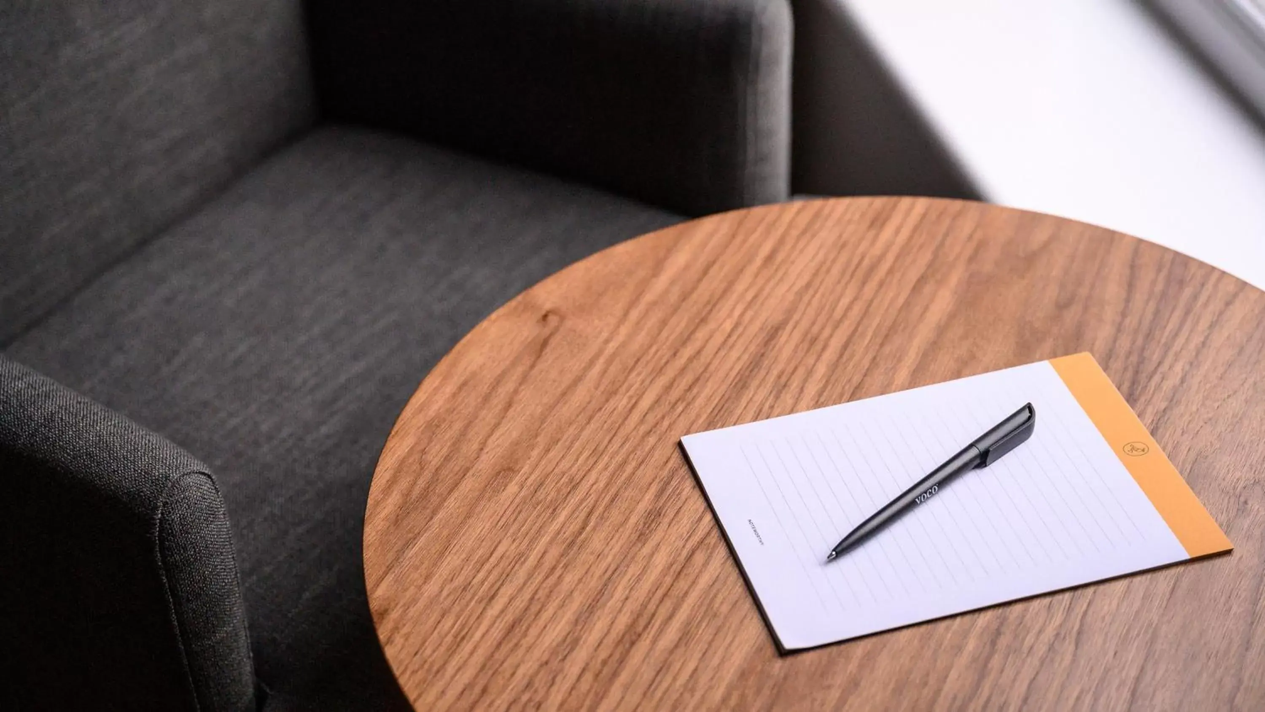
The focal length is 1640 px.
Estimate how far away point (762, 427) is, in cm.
76.5
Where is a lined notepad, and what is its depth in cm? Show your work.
Position in the image: (959, 529)
Edge pixels: (720, 521), (1183, 483)
Apparent span = √((1183 - 720)² + (521 - 483)²) = 465 px
Physical span ≈ 20.6 cm
Depth = focal length × physical span / apparent span = 1640 × 20.6 / 465 = 72.7 cm
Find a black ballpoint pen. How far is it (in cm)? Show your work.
Position in the image: (945, 474)
Edge pixels: (826, 558), (1034, 413)
Apparent span = √((1034 - 826)² + (558 - 413)²) = 254 px
Physical span ≈ 11.4 cm
Depth = focal length × physical span / apparent span = 1640 × 11.4 / 254 = 73.6 cm
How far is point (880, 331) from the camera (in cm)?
80.7
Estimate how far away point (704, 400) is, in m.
0.780
